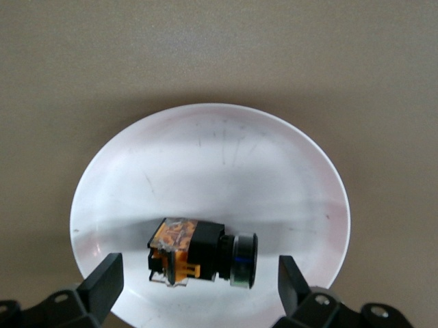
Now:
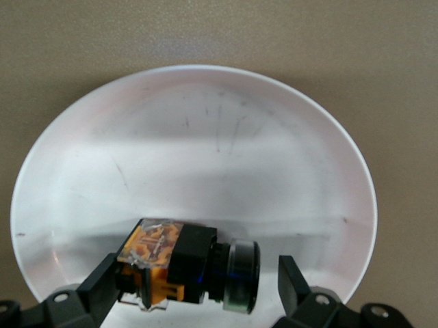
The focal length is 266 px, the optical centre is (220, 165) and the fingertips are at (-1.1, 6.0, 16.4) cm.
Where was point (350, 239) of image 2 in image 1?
[331, 231]
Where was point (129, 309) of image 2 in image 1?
[157, 286]
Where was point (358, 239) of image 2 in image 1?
[337, 231]
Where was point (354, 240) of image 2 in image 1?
[334, 232]
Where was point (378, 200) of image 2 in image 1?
[350, 200]
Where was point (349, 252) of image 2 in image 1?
[330, 241]
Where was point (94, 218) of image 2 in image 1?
[128, 217]
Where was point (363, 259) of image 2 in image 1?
[341, 248]
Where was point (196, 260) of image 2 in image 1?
[208, 246]
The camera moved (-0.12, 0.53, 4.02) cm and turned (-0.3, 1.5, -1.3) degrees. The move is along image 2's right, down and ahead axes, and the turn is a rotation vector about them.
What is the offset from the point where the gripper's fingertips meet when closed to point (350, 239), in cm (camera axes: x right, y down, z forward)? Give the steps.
In image 1: (331, 231)
Lens distortion: small
Without the rotation = (331, 231) rotated by (0.3, -1.5, 1.3) degrees = (321, 231)
Parallax in x = 321 - 350 = -29 px
Pixels from centre = 321 - 220 = 101 px
Depth = (focal length · move right - pixels from centre · move ahead) / parallax = (266 · (-0.12) - 101 · 4.02) / (-29) = (-31.92 - 406.02) / (-29) = -437.94 / (-29) = 15.1 cm
Right of the camera = (x - centre x) · depth / focal length = (350 - 220) · 15.1 / 266 = 7.4 cm
Down from the camera = (y - centre y) · depth / focal length = (239 - 165) · 15.1 / 266 = 4.2 cm
From the fingertips = (right, down, depth) - fingertips = (7.4, 4.2, 15.1) - (-1.1, 6.0, 16.4) = (8.5, -1.8, -1.3) cm
Is that point where the fingertips would close? no
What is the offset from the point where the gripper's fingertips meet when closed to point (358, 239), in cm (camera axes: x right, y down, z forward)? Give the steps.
In image 1: (337, 231)
Lens distortion: small
Without the rotation = (337, 231) rotated by (0.3, -1.5, 1.3) degrees = (327, 231)
Parallax in x = 327 - 358 = -31 px
Pixels from centre = 327 - 220 = 107 px
Depth = (focal length · move right - pixels from centre · move ahead) / parallax = (266 · (-0.12) - 107 · 4.02) / (-31) = (-31.92 - 430.14) / (-31) = -462.06 / (-31) = 14.9 cm
Right of the camera = (x - centre x) · depth / focal length = (358 - 220) · 14.9 / 266 = 7.7 cm
Down from the camera = (y - centre y) · depth / focal length = (239 - 165) · 14.9 / 266 = 4.1 cm
From the fingertips = (right, down, depth) - fingertips = (7.7, 4.1, 14.9) - (-1.1, 6.0, 16.4) = (8.8, -1.9, -1.5) cm
Is that point where the fingertips would close? no
